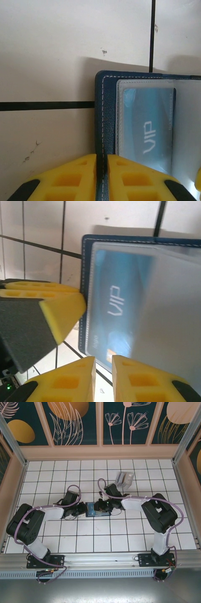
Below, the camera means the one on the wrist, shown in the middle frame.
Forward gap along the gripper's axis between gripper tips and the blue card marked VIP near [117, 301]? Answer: The blue card marked VIP near [117, 301] is 3.1 cm ahead.
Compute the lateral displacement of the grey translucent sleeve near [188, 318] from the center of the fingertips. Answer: 4.1 cm to the right, approximately.
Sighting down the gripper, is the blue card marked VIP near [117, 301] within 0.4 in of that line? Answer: No
